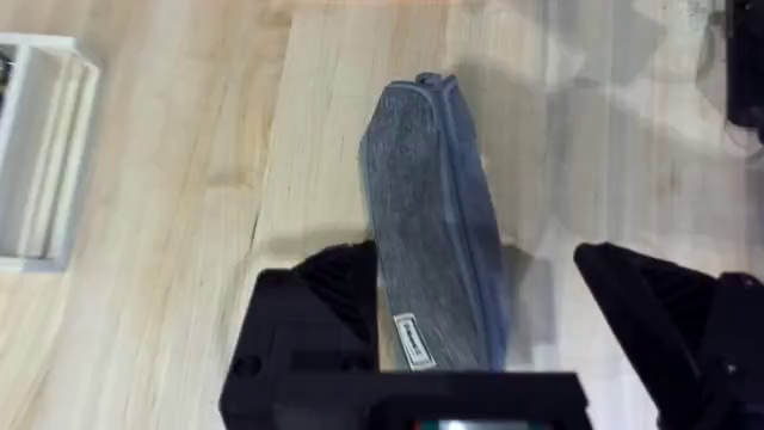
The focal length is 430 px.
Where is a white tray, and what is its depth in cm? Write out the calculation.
Position in the image: (42, 157)
Edge pixels: (50, 36), (50, 268)
Apparent size = 268 - 36 = 232 px
True size ≈ 18.1 cm
Distance from the camera = focal length * true size / apparent size = 430 * 18.1 / 232 = 33.5 cm
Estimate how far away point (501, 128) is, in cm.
36.6
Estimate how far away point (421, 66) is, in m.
0.38
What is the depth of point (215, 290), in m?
0.34
